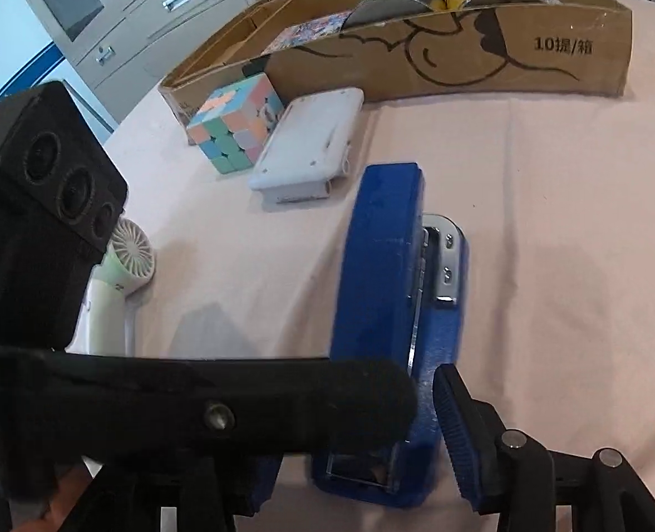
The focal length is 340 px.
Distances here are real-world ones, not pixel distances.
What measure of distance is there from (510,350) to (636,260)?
94 mm

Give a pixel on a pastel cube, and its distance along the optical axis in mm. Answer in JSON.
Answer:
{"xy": [236, 126], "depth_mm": 253}

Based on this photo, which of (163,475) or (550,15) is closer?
(163,475)

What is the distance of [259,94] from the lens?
26.1cm

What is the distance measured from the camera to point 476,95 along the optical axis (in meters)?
0.237

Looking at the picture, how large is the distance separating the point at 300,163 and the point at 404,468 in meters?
0.187

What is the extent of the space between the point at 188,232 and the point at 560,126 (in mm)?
305

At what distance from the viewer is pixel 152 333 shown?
9.29 inches

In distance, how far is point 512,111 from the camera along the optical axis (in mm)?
215

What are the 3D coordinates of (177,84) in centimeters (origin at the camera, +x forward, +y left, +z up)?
(34.6, 18.4, 21.7)

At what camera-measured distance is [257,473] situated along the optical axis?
70 millimetres

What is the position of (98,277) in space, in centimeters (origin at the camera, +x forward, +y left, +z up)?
(22.3, 17.6, -0.7)

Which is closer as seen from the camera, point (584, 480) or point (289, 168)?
point (584, 480)

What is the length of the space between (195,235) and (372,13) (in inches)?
9.28

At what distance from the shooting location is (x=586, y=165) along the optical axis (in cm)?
17.1

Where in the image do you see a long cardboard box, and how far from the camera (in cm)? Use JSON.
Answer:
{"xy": [476, 59], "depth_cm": 21.4}

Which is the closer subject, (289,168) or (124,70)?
(289,168)

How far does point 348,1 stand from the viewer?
48.3cm

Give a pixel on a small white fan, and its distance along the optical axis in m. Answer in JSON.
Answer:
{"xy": [125, 265], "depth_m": 0.231}

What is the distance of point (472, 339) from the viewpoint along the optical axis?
0.153 metres
